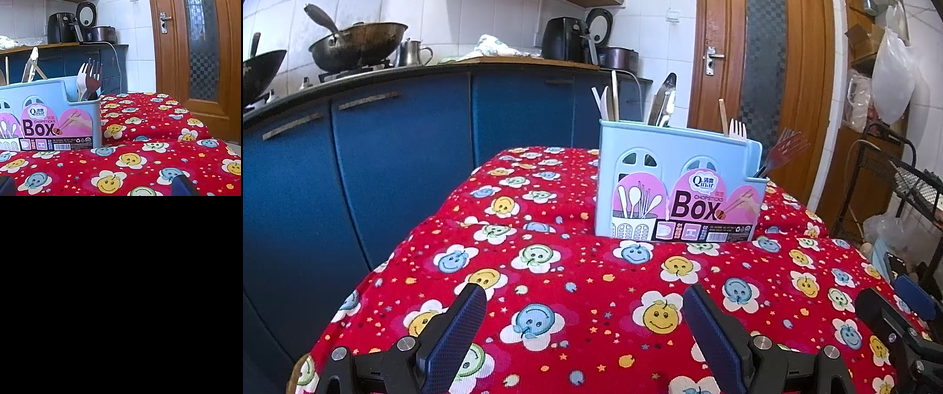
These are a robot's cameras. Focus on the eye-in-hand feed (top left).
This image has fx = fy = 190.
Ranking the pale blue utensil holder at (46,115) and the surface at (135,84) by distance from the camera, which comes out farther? surface at (135,84)
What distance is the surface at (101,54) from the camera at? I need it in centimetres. 140.2
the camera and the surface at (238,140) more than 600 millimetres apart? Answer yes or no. yes
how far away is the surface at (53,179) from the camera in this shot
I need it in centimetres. 19.5
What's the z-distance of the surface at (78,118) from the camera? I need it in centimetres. 26.8
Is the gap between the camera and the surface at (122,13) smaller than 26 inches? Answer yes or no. no
